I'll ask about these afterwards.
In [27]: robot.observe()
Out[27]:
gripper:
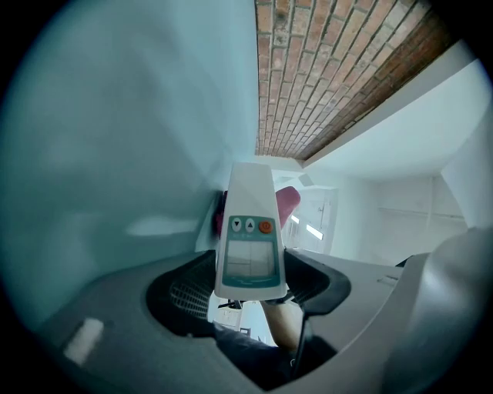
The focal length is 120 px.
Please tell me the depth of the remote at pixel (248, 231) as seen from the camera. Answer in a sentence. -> The remote at pixel (248, 231) sits 9.4 cm from the camera.
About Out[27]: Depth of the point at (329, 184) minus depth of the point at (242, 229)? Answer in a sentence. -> The point at (329, 184) sits deeper in the scene than the point at (242, 229), by 149.2 cm.
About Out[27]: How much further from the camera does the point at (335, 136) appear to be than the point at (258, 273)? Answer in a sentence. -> The point at (335, 136) sits deeper in the scene than the point at (258, 273), by 73.9 cm.
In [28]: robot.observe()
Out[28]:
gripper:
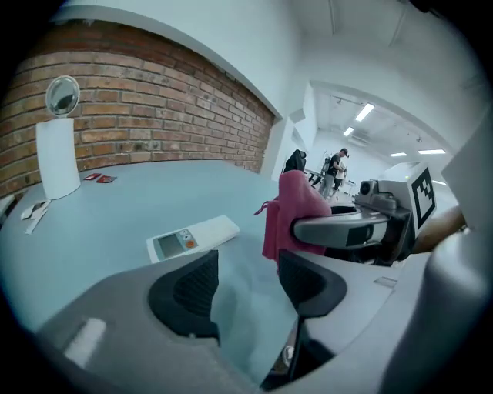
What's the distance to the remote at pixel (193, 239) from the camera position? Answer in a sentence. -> The z-distance from the camera to the remote at pixel (193, 239) is 17.9 cm.
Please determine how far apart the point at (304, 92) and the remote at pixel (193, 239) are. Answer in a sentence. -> The 3D distance between the point at (304, 92) and the remote at pixel (193, 239) comes to 194.9 cm.
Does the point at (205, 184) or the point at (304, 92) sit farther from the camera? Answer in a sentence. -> Depth comparison of the point at (205, 184) and the point at (304, 92): the farther is the point at (304, 92).
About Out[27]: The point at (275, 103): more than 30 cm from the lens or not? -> Yes
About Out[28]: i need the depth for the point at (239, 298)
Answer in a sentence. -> Judging by eye, the point at (239, 298) is 12.2 cm from the camera.
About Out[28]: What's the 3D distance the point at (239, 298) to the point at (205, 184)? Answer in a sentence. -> A string stretched from the point at (239, 298) to the point at (205, 184) would measure 37.5 cm.
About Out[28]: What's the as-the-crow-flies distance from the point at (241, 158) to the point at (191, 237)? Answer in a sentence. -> The segment joining the point at (241, 158) and the point at (191, 237) has a length of 112.4 cm.
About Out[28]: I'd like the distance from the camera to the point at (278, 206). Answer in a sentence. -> The distance from the camera to the point at (278, 206) is 13.8 cm.
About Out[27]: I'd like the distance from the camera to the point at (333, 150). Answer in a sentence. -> Judging by eye, the point at (333, 150) is 84.0 cm from the camera.
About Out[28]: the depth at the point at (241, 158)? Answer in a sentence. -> Judging by eye, the point at (241, 158) is 120.6 cm from the camera.
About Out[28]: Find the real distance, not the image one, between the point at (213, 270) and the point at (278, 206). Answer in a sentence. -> Going straight from the point at (213, 270) to the point at (278, 206) covers 9.7 cm.
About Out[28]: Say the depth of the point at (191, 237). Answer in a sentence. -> Measured from the camera, the point at (191, 237) is 18.2 cm away.
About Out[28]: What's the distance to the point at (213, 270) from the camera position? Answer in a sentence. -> Along the camera's viewing axis, the point at (213, 270) is 7.7 cm out.
